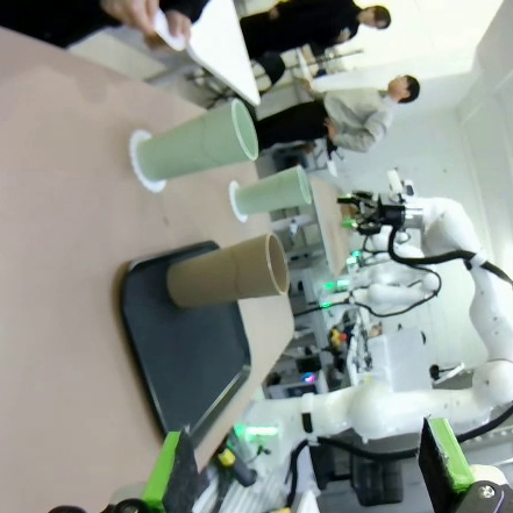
Input: Along the viewing direction, how far away is the cups? A rough figure will do.
Output: 22 inches
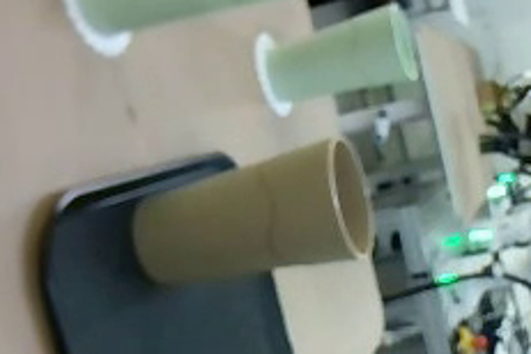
Input: Along the viewing direction, how far away is the brown cup? A rough figure will do.
Output: 22 inches
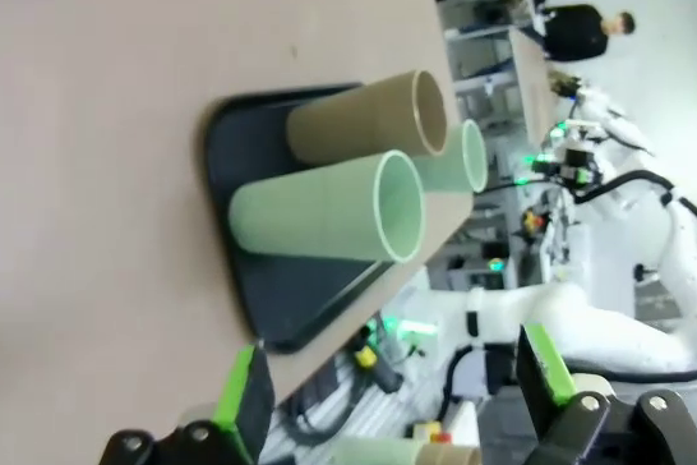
Input: Along the viewing direction, how far away is the cups? A rough figure will do.
Output: 14 inches
